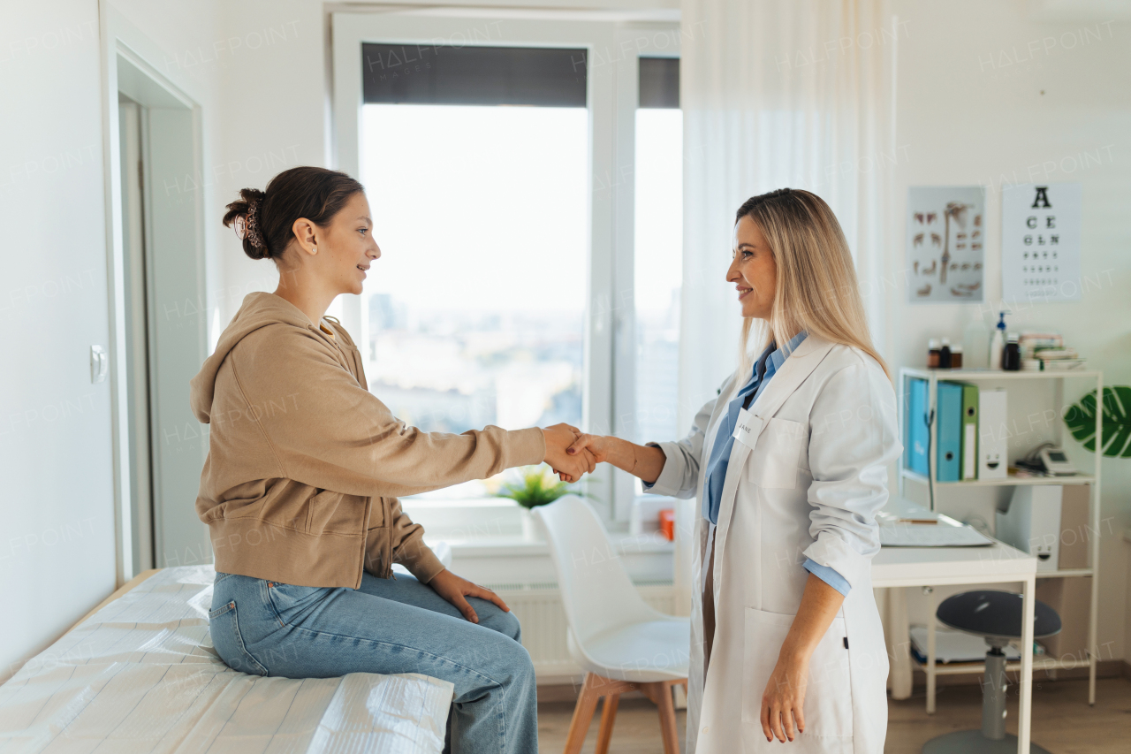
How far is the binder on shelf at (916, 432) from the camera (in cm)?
275.2
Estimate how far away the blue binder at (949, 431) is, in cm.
263.7
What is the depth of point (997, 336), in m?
2.797
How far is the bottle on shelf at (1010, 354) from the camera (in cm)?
274.4
